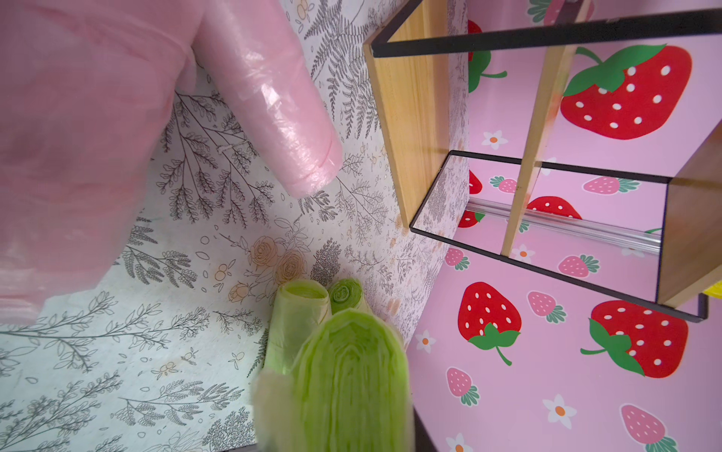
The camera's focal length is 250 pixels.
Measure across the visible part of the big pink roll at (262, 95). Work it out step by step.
Physical size ~ 5.2 cm
Opposite edges: (233, 111), (307, 72)
Size in pixels = sqrt((307 - 233)**2 + (111 - 72)**2) = 84 px
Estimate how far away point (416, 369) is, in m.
0.736
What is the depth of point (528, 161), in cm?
25.0
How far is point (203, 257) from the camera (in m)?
0.186
